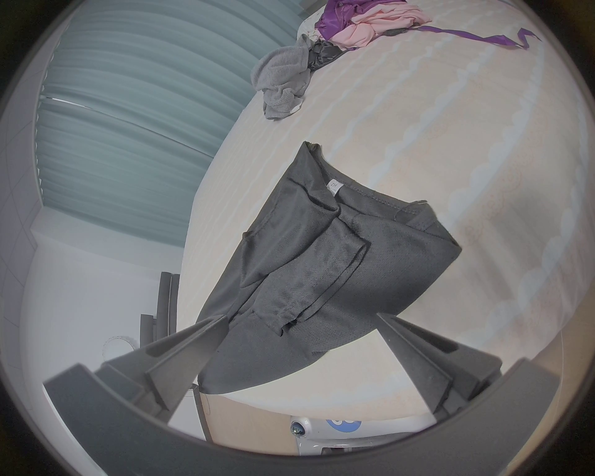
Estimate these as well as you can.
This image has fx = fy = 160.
depth offset the spot at (313, 163) relative to the spot at (394, 330) ... 12 cm
nearer item, the spot at (393, 345) vs the spot at (215, 148) ... the spot at (393, 345)
measured depth of the spot at (324, 128) ... 21 cm
camera distance difference the spot at (264, 263) vs the spot at (335, 190) ... 3 cm
line length the spot at (394, 330) to the spot at (324, 128) ... 26 cm
